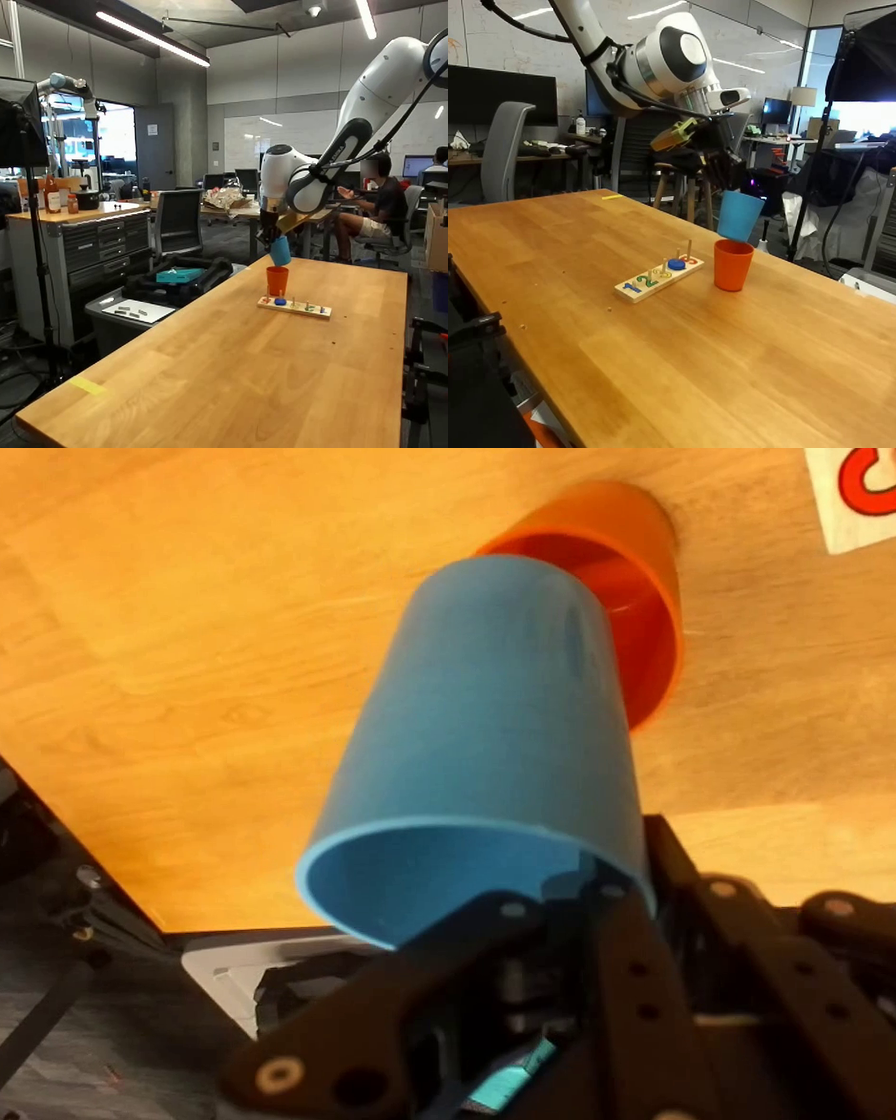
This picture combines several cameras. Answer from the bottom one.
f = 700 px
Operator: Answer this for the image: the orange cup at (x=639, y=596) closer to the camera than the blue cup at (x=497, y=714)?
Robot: nope
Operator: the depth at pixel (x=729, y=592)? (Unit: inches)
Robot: 10.4 inches
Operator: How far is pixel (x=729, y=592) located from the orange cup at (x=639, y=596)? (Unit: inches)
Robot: 1.7 inches
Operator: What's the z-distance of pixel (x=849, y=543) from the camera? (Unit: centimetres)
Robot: 23.0 centimetres
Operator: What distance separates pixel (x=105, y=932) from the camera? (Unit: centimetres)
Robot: 174.6 centimetres
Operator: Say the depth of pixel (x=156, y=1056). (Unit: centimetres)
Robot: 258.4 centimetres
